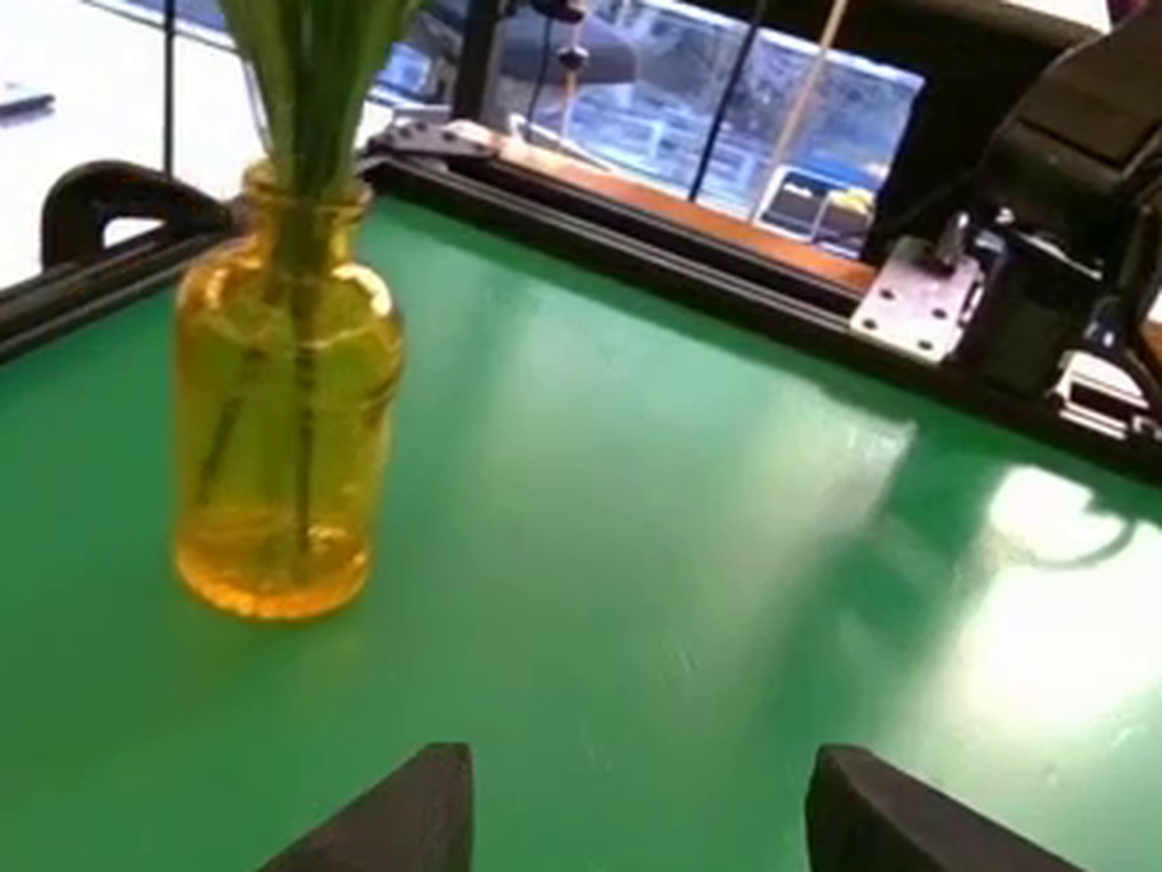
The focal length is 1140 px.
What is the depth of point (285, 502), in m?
0.335
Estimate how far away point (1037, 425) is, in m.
0.584
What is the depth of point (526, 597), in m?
0.397
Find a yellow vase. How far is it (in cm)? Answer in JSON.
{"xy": [288, 320], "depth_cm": 30.1}
